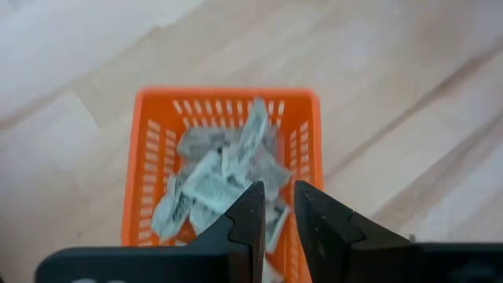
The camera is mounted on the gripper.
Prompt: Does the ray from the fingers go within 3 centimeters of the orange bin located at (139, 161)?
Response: No

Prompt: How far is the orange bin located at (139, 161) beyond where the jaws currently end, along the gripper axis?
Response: 45 millimeters

